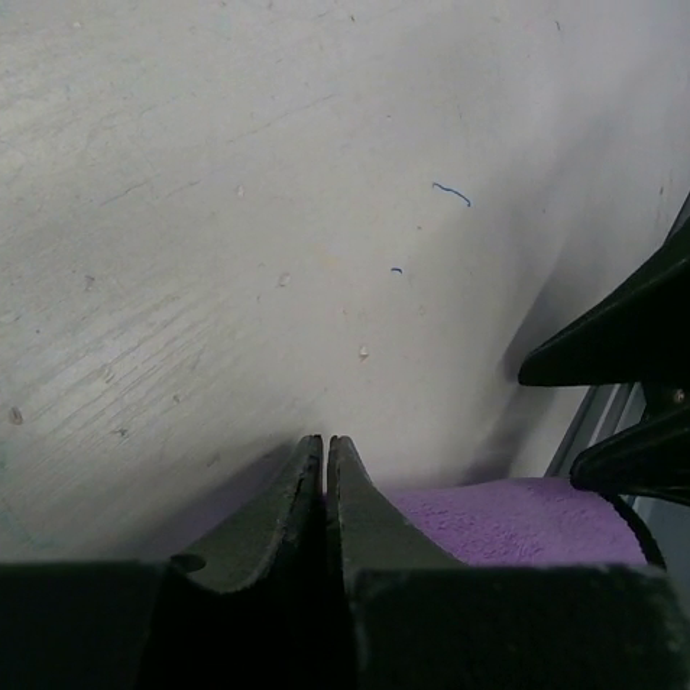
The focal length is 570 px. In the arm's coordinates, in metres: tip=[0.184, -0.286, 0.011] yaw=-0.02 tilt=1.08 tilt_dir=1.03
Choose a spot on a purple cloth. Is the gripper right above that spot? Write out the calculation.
Purple cloth: pixel (533, 521)
Going straight down, the gripper lands at: (309, 442)
Offset right in the image ≈ 0.066 m
Offset up in the image ≈ -0.028 m
Image right, in the arm's axes = (cos(yaw), sin(yaw)) = (cos(-0.02), sin(-0.02)) = (1.000, -0.020)
Image up, in the arm's axes = (-sin(yaw), cos(yaw)) = (0.020, 1.000)
Move = offset right × image right + offset up × image up = 0.066 × (1.000, -0.020) + (-0.028) × (0.020, 1.000) = (0.065, -0.029) m
Goal = tip + move = (0.184, -0.286) + (0.065, -0.029) = (0.249, -0.315) m
Length of the move = √(0.065² + (-0.029)²) = 0.071 m
Lined up (within 0.02 m)? 0.071 ≥ 0.02, so no
